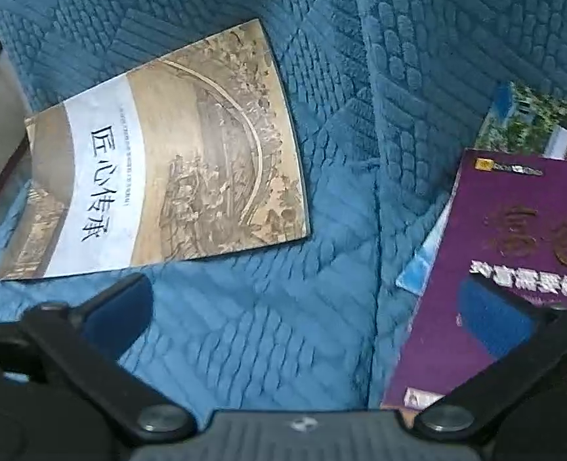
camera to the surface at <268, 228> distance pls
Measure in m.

around 0.318 m

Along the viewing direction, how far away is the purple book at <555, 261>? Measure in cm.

around 24.0 cm

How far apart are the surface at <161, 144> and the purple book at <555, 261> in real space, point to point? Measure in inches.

around 11.3 in

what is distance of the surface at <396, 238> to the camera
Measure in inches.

around 12.0 in

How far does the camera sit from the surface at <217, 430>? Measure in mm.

around 59 mm

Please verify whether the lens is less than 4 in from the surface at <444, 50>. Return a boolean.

false

